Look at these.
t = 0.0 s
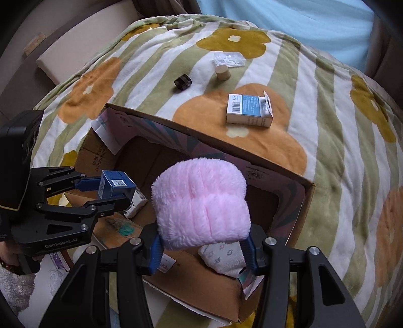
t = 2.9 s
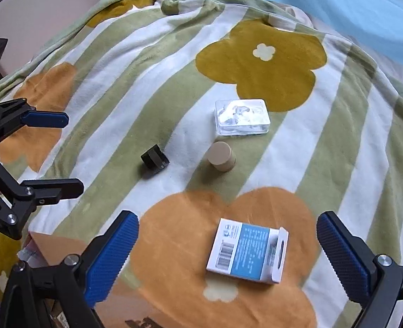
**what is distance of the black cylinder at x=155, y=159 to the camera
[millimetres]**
306

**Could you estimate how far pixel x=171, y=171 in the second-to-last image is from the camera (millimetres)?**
91

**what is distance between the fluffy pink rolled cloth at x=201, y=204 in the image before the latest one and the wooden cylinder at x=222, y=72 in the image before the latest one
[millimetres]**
341

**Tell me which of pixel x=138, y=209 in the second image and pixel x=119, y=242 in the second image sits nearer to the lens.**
pixel x=119, y=242 in the second image

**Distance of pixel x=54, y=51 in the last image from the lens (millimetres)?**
362

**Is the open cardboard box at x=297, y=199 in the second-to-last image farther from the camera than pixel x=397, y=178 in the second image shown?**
no

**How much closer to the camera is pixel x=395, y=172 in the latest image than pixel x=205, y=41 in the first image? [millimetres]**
173

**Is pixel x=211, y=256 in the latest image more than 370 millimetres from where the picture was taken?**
no

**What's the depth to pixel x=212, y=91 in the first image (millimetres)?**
322

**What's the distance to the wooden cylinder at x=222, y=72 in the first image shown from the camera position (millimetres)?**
311

